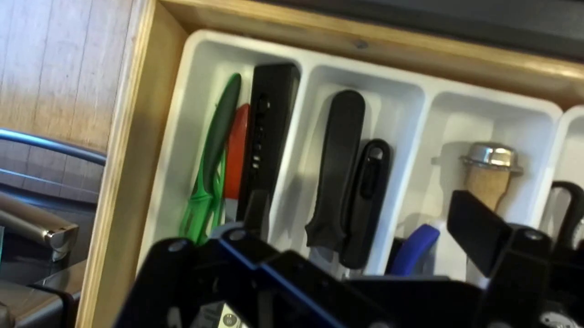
(1) Nudging the drawer at (542, 78) so it sits further from the image's vertical centre line means moving it which way, right or left?
Solution: right
(2) If this photo were printed on thin paper, held up to a light and viewed from the back, on which side would the drawer at (542, 78) be: right or left?
Solution: left
